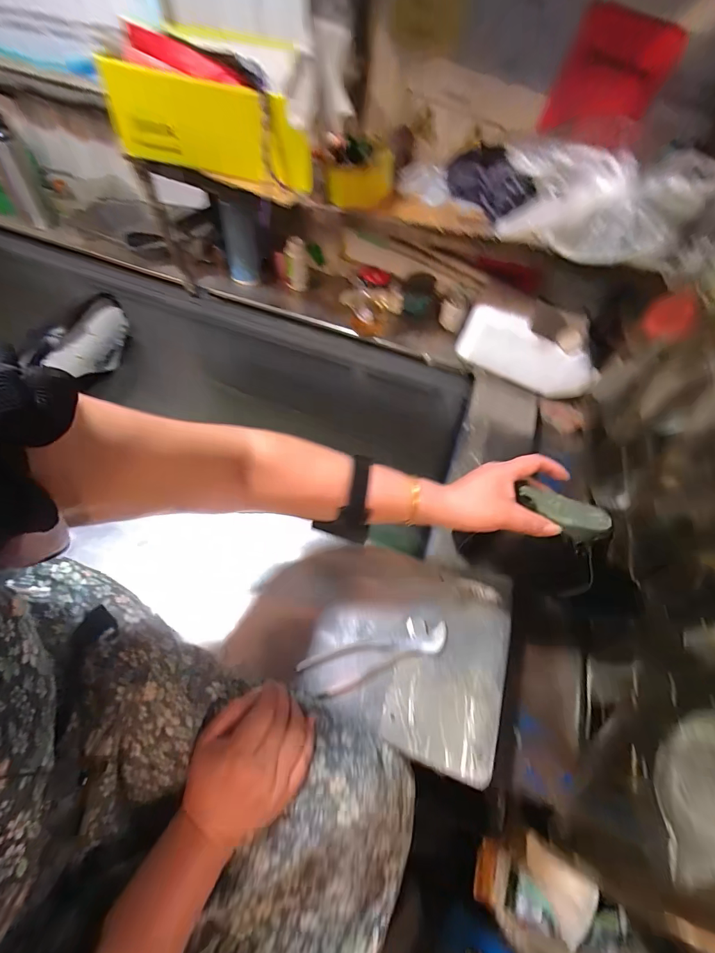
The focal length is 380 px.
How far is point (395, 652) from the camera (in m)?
0.47
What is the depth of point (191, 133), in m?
0.57
